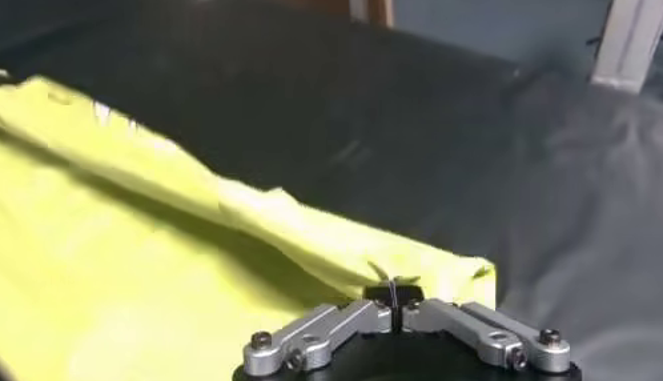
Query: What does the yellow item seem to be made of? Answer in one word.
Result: fabric
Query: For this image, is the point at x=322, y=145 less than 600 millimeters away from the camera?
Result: Yes.
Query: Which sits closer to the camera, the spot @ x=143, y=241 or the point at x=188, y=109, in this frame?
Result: The spot @ x=143, y=241.
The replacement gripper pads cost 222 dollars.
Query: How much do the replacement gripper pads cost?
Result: 222 dollars
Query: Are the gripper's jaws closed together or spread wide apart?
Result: closed together
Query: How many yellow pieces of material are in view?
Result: one
